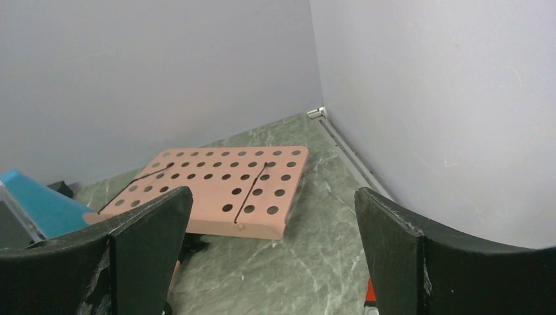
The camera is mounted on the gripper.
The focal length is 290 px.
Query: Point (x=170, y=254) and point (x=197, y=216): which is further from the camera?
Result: I'd go with point (x=197, y=216).
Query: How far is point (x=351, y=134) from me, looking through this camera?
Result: That's 683 millimeters.
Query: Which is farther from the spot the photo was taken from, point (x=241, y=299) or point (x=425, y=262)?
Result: Point (x=241, y=299) is further.
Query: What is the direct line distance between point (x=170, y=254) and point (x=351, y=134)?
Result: approx 606 millimeters
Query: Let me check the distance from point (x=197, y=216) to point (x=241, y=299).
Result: It comes to 152 millimeters.
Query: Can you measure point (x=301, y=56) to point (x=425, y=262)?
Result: Around 712 millimeters, point to point.
